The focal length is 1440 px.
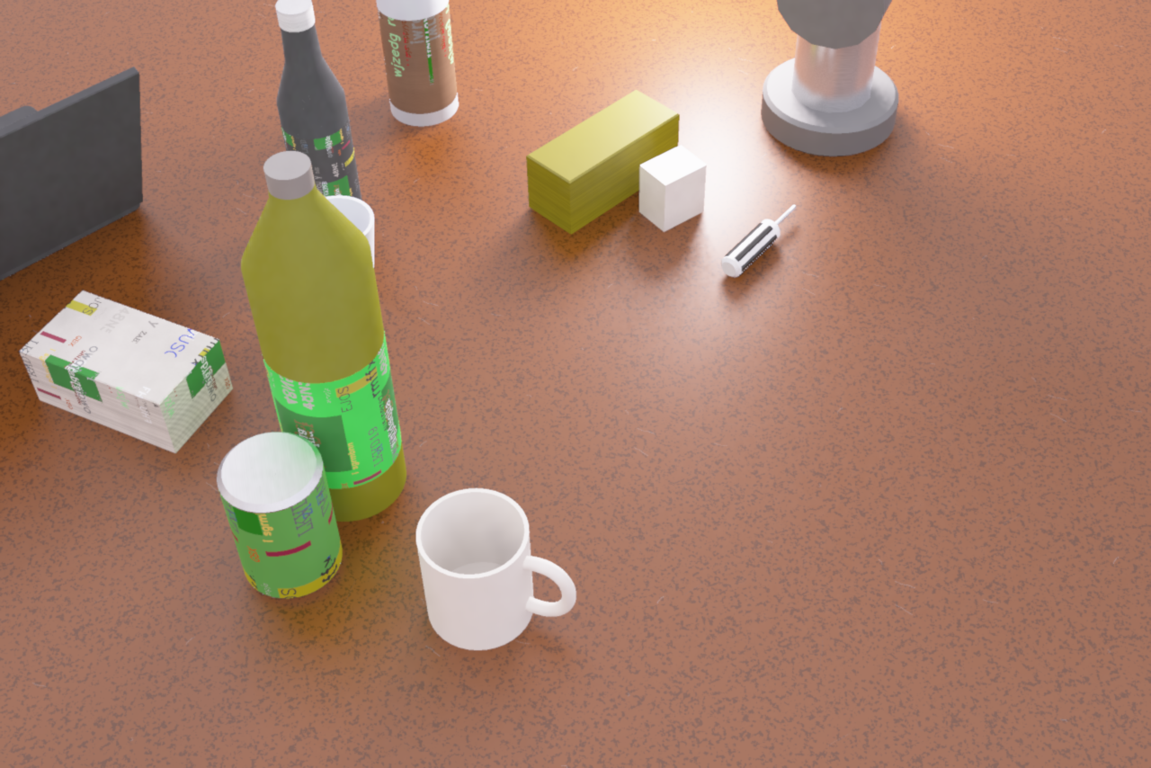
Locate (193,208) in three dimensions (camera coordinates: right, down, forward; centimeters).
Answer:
(-36.6, -16.9, 138.2)

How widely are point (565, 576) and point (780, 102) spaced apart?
2.075 ft

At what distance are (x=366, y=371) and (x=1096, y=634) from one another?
554 millimetres

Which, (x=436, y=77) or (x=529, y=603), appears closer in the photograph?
(x=529, y=603)

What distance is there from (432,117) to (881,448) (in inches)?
23.24

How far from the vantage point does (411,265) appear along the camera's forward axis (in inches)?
51.93

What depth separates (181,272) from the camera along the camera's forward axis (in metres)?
1.319

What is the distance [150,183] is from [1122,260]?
3.024 feet

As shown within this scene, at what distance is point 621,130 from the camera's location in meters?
1.350

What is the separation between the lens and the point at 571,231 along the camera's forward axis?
134.1cm

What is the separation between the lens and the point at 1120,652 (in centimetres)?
102.1

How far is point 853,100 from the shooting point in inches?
55.29

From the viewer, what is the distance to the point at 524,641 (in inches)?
40.81

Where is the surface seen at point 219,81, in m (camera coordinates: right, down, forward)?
(-0.377, -0.321, 1.527)

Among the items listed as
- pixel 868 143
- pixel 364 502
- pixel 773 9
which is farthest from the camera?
pixel 773 9

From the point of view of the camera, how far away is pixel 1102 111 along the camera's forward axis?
4.796 ft

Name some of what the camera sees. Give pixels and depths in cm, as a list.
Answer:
- box [128,370]: 114.9 cm
- mug [477,548]: 106.8 cm

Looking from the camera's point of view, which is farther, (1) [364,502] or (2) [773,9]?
(2) [773,9]
